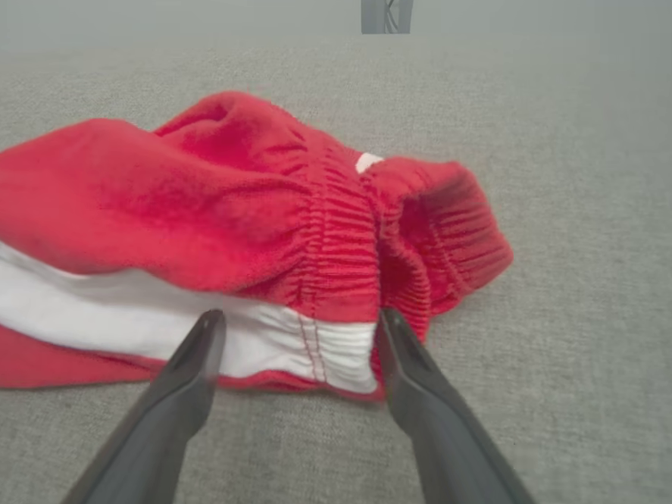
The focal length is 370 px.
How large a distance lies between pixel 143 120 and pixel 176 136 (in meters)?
0.12

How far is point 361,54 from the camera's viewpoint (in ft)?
0.88

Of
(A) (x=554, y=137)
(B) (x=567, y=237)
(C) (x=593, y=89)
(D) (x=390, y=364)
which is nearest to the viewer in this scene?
(D) (x=390, y=364)

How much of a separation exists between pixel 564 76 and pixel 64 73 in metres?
0.35

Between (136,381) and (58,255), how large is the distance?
0.05 meters

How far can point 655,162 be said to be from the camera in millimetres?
179

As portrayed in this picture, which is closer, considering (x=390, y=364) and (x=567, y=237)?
(x=390, y=364)

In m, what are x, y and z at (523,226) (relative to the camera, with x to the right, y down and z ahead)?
(0.071, -0.009, 0.152)

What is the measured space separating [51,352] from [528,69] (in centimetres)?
28.2

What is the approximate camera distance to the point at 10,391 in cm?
11.2

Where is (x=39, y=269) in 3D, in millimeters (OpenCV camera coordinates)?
(-91, 5, 105)

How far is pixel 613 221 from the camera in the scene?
0.15m

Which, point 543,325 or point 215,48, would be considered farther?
point 215,48

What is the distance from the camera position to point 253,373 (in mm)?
106

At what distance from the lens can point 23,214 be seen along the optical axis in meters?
0.10

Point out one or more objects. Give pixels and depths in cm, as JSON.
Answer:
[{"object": "elastic waistband", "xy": [408, 227], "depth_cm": 10.4}]

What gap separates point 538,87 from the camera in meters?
0.23

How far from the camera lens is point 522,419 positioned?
4.16 inches
